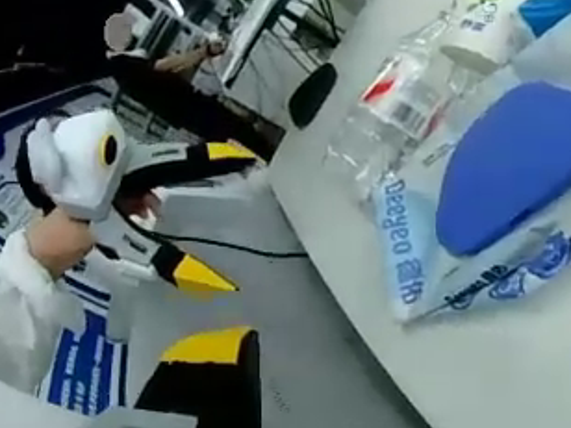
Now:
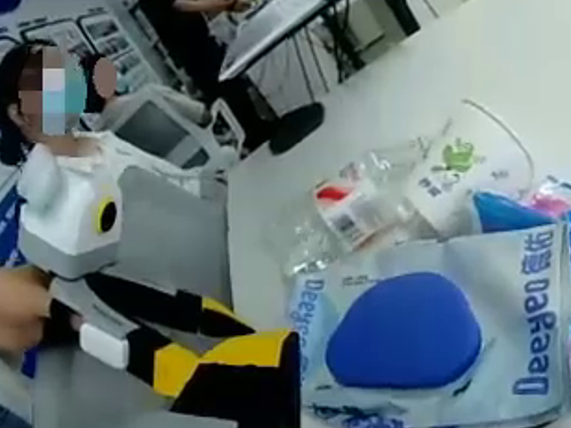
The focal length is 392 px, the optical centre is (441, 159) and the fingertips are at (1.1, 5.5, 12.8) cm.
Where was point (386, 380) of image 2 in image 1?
[519, 212]
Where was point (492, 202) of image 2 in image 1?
[539, 4]
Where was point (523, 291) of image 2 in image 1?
out of view
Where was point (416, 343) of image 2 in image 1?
[533, 155]
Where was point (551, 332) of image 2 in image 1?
out of view
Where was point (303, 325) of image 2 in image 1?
[400, 228]
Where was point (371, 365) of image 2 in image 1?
[495, 211]
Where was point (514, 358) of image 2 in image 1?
out of view
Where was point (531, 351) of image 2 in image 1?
out of view
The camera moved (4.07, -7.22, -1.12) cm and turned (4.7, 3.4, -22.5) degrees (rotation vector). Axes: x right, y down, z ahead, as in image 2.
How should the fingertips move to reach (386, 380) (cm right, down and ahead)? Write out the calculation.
In image 1: (519, 212)
Lens distortion: too large to triangulate
Depth ≈ 18.4 cm
Right of the camera ≈ -2.9 cm
Down from the camera ≈ 11.8 cm
Offset = (right, down, depth) - fingertips = (-2.9, 11.8, 18.4) - (1.1, 5.5, 12.8) = (-4.0, 6.3, 5.6) cm
Between the fingers? no
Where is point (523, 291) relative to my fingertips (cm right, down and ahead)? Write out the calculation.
In image 1: out of view, so can't triangulate
Depth ≈ 17.2 cm
Right of the camera ≈ 3.8 cm
Down from the camera ≈ 6.1 cm
Offset = (right, down, depth) - fingertips = (3.8, 6.1, 17.2) - (1.1, 5.5, 12.8) = (2.7, 0.6, 4.4) cm
Between the fingers? no
